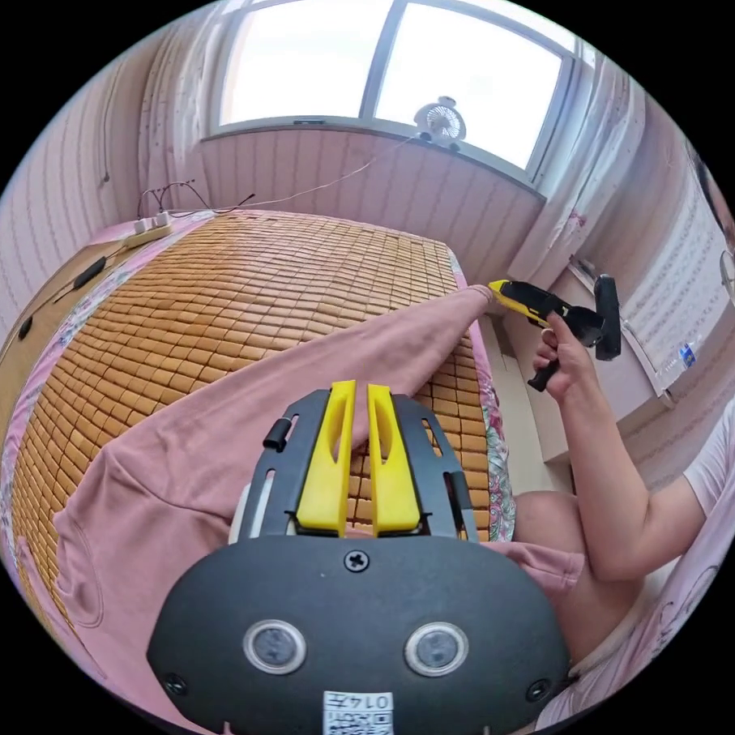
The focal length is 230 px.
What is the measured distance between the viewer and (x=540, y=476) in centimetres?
92.1

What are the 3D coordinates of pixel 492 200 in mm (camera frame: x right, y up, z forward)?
(700, 957, 983)

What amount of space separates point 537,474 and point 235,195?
2436 mm

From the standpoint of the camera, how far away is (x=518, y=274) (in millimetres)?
1179

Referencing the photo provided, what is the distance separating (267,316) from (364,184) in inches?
46.45

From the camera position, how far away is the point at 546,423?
3.395 feet

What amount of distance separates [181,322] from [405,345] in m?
0.400

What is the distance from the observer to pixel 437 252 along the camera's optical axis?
68.9 centimetres

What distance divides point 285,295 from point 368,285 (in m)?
0.174

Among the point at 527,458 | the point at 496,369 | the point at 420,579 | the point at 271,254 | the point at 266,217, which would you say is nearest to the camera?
the point at 420,579

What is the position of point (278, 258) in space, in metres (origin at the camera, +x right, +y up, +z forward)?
(-0.217, 0.269, 0.501)

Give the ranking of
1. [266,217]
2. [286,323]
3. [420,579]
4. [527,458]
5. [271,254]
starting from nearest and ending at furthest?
[420,579], [286,323], [271,254], [266,217], [527,458]

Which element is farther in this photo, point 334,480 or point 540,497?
point 540,497

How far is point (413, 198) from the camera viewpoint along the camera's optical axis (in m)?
1.089

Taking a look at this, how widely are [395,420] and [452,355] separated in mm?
333

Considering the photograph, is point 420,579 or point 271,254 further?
point 271,254

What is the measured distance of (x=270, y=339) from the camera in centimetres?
34.1

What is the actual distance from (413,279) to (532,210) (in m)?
1.173

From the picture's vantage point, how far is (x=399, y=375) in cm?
30.1

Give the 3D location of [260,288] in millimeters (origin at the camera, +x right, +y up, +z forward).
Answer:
(-216, 163, 420)

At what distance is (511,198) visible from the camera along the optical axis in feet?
3.070

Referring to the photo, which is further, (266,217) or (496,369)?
(496,369)

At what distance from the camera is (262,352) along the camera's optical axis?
32.2 cm
